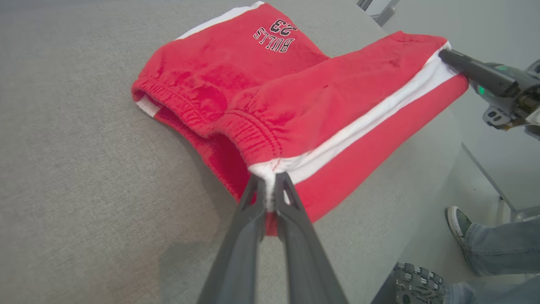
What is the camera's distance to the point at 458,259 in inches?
32.51

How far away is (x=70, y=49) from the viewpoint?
0.22m

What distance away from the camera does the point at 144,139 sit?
0.20m

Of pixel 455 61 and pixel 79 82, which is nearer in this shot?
pixel 79 82

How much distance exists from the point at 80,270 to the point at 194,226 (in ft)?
0.27

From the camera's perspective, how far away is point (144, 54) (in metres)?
0.25

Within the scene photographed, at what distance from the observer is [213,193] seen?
20.8 centimetres

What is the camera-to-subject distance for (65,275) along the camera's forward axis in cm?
14.9

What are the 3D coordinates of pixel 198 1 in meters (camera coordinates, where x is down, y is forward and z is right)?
(-0.238, 0.339, -0.112)

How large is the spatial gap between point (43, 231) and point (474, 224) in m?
1.25

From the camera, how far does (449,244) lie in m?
0.84

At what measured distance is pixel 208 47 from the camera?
0.25m

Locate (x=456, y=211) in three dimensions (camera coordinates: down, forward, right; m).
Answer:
(0.250, 0.890, 0.781)

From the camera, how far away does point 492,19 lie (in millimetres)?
829

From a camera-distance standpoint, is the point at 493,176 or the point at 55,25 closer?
the point at 55,25

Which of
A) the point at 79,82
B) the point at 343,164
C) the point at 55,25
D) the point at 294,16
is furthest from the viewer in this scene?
the point at 294,16

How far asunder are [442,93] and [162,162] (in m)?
0.30

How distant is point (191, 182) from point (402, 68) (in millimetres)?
232

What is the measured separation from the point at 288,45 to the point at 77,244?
31.2cm

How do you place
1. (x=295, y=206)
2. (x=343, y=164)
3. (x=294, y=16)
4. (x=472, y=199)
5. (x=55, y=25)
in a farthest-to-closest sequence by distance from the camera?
(x=472, y=199), (x=294, y=16), (x=55, y=25), (x=343, y=164), (x=295, y=206)

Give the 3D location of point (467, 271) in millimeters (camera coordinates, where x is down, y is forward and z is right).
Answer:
(468, 821, 770)

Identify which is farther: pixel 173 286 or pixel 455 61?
pixel 455 61

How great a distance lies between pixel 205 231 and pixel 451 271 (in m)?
1.01
